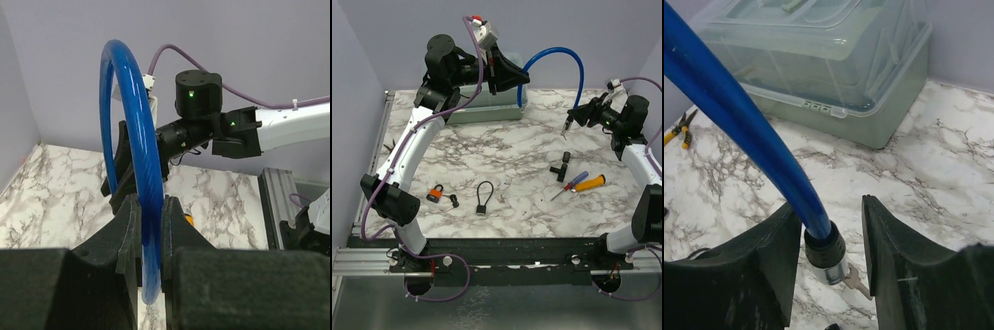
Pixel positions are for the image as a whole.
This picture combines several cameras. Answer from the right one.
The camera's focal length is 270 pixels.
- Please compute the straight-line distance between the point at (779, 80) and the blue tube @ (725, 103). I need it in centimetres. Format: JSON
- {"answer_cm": 38.8}
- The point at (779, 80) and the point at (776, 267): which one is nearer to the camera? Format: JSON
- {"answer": "point at (776, 267)"}
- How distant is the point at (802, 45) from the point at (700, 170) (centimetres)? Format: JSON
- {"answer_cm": 40.7}
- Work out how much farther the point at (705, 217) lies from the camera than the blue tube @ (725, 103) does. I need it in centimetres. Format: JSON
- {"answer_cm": 45.5}
